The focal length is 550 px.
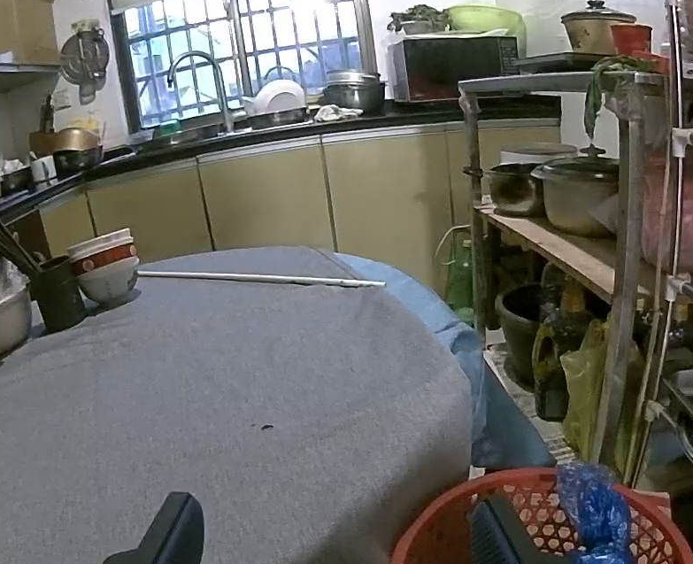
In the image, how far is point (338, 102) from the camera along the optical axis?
84.21 inches

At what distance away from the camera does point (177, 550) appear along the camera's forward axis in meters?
0.096

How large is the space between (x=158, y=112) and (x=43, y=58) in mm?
654

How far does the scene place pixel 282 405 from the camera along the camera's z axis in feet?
1.665

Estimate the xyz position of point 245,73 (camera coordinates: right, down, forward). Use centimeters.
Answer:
(-47.3, -101.4, 246.5)

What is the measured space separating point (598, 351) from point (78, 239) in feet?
5.476

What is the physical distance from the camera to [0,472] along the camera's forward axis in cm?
43.9

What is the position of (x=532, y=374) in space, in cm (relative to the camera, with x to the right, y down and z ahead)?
(42.3, 20.2, 117.3)

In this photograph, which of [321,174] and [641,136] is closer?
[641,136]

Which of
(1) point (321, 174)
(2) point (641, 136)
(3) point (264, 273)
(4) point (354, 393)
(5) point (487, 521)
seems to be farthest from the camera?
(1) point (321, 174)

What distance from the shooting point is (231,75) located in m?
2.464

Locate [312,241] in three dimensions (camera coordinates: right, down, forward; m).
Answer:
(-0.118, -0.145, 1.935)

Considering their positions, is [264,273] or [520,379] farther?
[520,379]

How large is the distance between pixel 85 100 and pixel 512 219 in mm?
2023

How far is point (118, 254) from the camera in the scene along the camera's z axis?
2.726 ft

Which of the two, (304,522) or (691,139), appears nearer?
(304,522)

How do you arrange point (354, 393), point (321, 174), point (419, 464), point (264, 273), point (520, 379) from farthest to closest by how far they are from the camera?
point (321, 174), point (520, 379), point (264, 273), point (354, 393), point (419, 464)

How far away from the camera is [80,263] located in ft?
2.641

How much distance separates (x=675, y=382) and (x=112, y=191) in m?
1.818

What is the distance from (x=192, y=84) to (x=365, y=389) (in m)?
2.348

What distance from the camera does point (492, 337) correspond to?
4.715 ft

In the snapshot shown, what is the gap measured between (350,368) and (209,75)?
228.3 cm

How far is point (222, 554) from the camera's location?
333 millimetres
